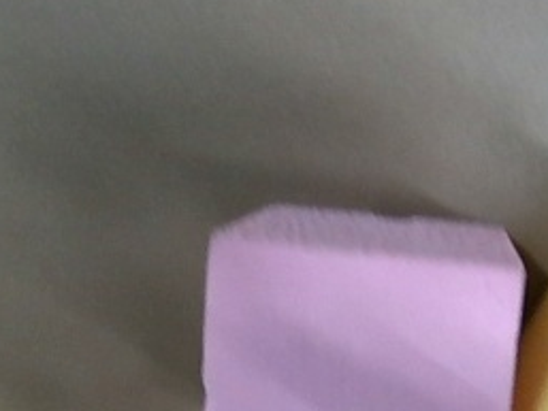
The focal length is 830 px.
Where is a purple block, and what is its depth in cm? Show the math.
Location: (361, 329)
Edge pixels: (203, 373), (508, 404)
Apparent span = sqrt((508 - 203)^2 + (404 - 373)^2) = 307 px
Physical span: about 5.8 cm
Depth = focal length * physical span / apparent span = 830 * 5.8 / 307 = 15.7 cm
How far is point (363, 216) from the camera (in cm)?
20.7
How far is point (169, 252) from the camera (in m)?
0.218
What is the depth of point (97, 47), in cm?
21.5
